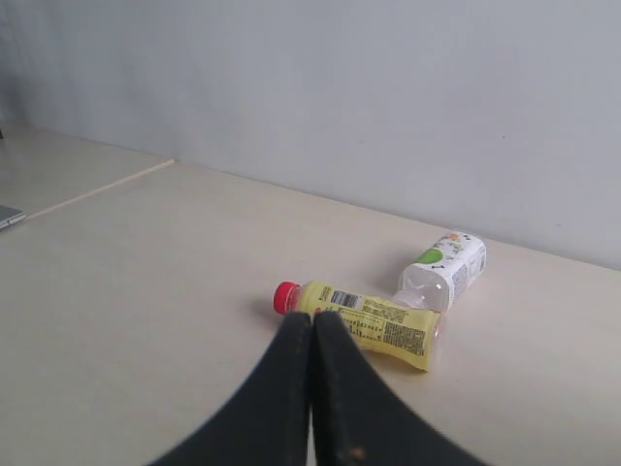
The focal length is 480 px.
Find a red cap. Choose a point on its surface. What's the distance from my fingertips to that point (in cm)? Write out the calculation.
Where the fingertips would meet: pixel (314, 348), depth ~ 12.0 cm
Red cap: pixel (283, 296), depth ~ 57.8 cm
Ahead = object depth - fingertip depth = 57.8 - 12.0 = 45.8 cm
Right of the fingertips ~ -3.1 cm
Down from the fingertips ~ 6.6 cm
Straight-line distance = sqrt(ahead**2 + right**2 + down**2) = sqrt(45.8**2 + (-3.1)**2 + 6.6**2) = 46.4 cm
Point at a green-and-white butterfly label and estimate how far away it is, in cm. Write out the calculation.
Position in the image: (456, 257)
Edges: (437, 242), (471, 282)
Span in pixels = sqrt((471 - 437)**2 + (282 - 242)**2) = 52 px
Actual span ~ 6.6 cm
Depth = focal length * actual span / span in pixels = 480 * 6.6 / 52 = 60.9 cm
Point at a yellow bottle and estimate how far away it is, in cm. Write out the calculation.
Position in the image: (386, 327)
Edges: (278, 287), (438, 344)
Span in pixels = sqrt((438 - 278)**2 + (344 - 287)**2) = 170 px
Actual span ~ 19.7 cm
Depth = focal length * actual span / span in pixels = 480 * 19.7 / 170 = 55.6 cm
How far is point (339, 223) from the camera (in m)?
0.84
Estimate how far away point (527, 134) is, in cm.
67.8
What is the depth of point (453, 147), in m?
0.75
